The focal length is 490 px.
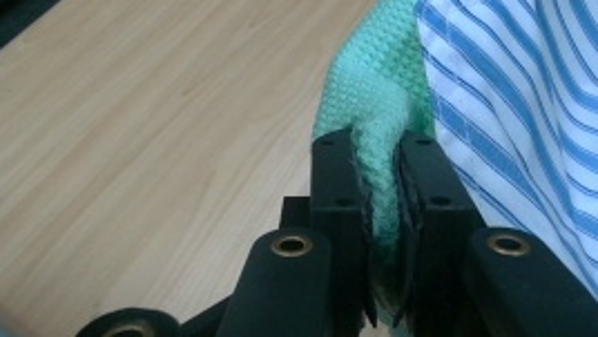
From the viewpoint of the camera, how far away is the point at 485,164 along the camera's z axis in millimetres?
97

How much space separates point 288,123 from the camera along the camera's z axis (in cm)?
31.9

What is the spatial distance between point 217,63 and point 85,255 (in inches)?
6.32

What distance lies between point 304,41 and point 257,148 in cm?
9.8

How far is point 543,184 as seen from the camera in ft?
0.332

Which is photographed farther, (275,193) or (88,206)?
(88,206)

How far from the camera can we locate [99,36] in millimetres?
410

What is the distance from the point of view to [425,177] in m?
0.084

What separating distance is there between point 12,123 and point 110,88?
0.075m

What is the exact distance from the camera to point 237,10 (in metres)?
0.394

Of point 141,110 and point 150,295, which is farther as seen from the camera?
point 141,110

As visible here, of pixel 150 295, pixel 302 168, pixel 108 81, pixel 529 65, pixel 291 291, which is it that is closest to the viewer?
pixel 291 291

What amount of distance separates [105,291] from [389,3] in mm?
236

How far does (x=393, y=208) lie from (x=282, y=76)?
0.264m

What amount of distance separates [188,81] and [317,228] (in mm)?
301

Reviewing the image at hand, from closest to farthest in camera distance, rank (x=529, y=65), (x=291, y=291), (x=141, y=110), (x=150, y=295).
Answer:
(x=291, y=291), (x=529, y=65), (x=150, y=295), (x=141, y=110)

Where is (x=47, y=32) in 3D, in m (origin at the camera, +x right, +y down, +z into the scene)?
(-0.211, -0.115, 0.428)

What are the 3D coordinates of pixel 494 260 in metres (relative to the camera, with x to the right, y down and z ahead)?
(0.027, 0.013, 0.065)

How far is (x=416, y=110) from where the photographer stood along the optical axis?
10.8 cm

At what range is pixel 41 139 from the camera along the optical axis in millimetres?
357

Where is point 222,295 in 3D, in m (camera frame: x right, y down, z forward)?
(-0.041, 0.069, 0.263)

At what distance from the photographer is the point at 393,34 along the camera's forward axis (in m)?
0.110

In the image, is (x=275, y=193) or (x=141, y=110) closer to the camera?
(x=275, y=193)
